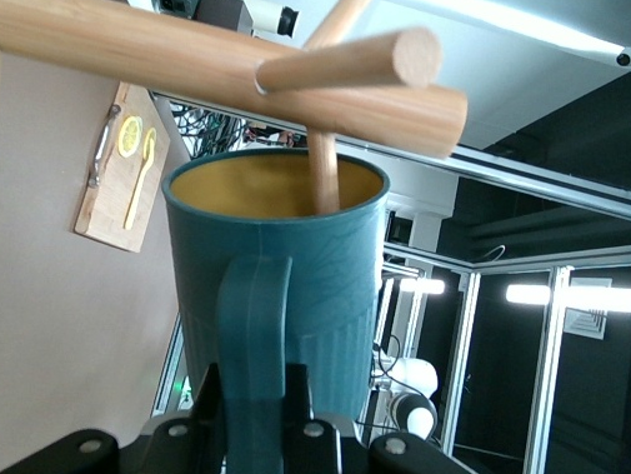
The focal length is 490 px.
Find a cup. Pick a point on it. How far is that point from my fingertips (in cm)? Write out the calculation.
Where the fingertips would meet: pixel (257, 391), depth ~ 16.4 cm
Cup: pixel (276, 278), depth ~ 13.2 cm
Ahead = object depth - fingertip depth = 13.2 - 16.4 = -3.2 cm
Right of the fingertips ~ 0.7 cm
Down from the fingertips ~ -4.3 cm
Distance = sqrt(ahead**2 + right**2 + down**2) = sqrt((-3.2)**2 + 0.7**2 + (-4.3)**2) = 5.4 cm
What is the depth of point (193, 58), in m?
0.147
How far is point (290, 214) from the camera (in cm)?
20.2
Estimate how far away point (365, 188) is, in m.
0.181
